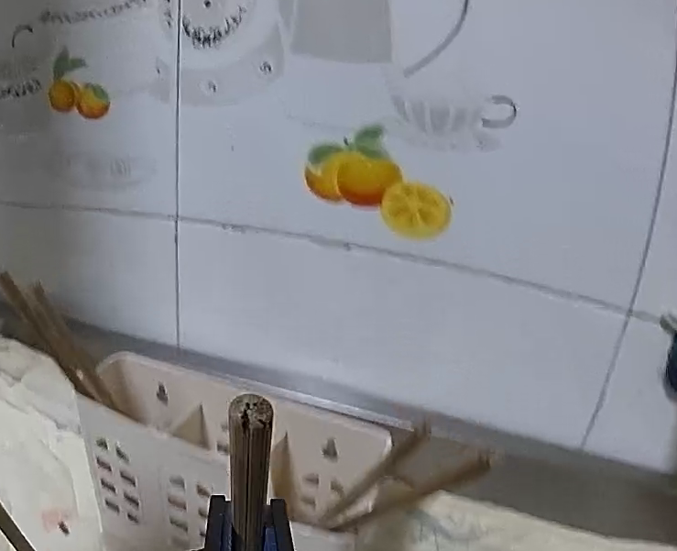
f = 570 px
[INFO] true distance the spot at (x=244, y=230) to the spot at (x=483, y=101): 19.0cm
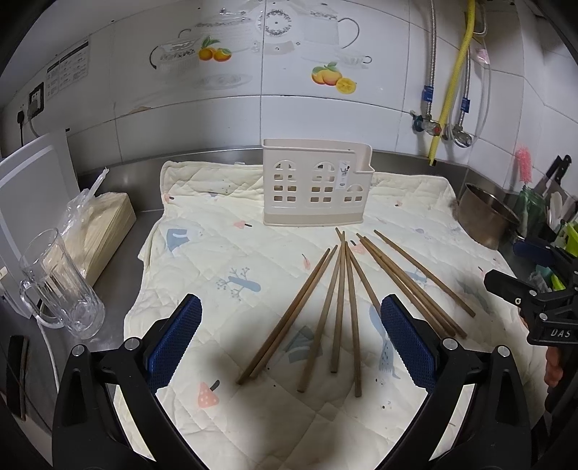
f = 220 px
[INFO] true distance the spot at (x=253, y=75) to the spot at (x=393, y=392): 53.0cm
